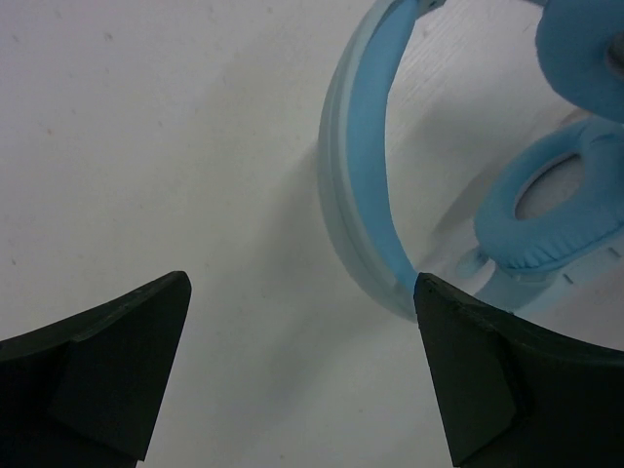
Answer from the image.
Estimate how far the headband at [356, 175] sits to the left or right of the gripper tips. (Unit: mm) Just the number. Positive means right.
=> 24
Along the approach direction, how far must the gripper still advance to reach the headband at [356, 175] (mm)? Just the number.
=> 35
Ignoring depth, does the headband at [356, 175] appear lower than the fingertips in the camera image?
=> no
